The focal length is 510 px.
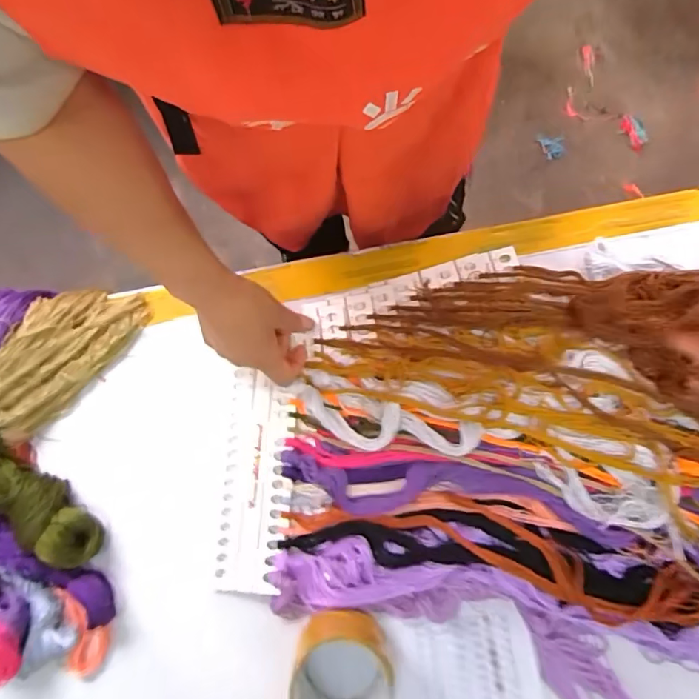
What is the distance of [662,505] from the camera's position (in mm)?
473

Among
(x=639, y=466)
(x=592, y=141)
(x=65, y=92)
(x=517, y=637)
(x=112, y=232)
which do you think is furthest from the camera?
(x=592, y=141)

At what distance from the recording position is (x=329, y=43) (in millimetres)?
203

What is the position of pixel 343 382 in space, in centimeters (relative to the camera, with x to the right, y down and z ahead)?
(-0.6, 3.0, 54.4)

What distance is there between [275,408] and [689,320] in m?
0.428

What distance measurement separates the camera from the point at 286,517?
0.539 m

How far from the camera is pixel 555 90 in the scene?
1.294 meters

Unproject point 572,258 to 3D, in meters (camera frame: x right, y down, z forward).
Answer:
(0.253, -0.107, 0.567)

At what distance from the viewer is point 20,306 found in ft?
1.837

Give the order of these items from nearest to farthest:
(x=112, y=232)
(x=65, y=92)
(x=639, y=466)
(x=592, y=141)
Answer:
(x=65, y=92) → (x=112, y=232) → (x=639, y=466) → (x=592, y=141)

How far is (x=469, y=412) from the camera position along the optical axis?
514 millimetres

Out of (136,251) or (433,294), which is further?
(433,294)

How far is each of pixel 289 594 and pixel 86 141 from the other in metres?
0.429

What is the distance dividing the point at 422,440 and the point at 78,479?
357mm

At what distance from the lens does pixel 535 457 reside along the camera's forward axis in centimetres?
49.7

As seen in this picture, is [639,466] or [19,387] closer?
[639,466]

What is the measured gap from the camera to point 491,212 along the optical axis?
50.30 inches

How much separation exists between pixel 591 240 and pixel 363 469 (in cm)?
35.3

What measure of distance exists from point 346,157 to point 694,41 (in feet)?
4.538

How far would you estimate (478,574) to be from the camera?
19.88 inches

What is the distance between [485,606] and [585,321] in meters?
0.293

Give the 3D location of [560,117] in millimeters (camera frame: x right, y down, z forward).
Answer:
(567, -626, 1288)
